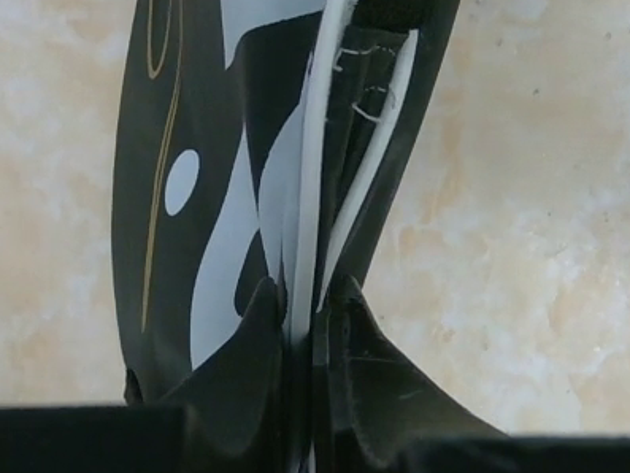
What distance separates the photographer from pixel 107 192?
1.092 ft

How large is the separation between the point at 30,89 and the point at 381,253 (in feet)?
0.631

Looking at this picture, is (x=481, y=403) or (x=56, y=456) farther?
(x=481, y=403)

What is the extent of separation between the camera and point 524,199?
29.1cm

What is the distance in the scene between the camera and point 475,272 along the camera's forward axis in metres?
0.298

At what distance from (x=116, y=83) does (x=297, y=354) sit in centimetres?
25.7

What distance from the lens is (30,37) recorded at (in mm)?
336

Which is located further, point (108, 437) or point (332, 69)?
point (332, 69)

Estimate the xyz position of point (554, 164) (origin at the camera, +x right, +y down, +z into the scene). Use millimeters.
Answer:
(100, -30, 287)

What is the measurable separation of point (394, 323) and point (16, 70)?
22.4 centimetres

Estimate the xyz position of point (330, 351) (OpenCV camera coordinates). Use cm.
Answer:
(0.2, 1.6, 9.9)

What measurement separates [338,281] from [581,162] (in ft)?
0.647

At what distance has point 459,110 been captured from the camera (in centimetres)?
29.4

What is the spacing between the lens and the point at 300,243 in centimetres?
11.1

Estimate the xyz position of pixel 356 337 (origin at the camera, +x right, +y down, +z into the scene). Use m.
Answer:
(0.006, 0.015, 0.104)

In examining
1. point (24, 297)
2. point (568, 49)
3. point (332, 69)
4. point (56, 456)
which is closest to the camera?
point (56, 456)

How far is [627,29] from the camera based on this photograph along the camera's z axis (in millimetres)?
276

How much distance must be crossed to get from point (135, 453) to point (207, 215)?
14.6cm

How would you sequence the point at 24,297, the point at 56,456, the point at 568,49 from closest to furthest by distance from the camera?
the point at 56,456, the point at 568,49, the point at 24,297

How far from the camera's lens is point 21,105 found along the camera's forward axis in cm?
34.0

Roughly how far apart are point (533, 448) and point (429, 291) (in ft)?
0.889

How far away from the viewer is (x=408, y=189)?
0.988ft
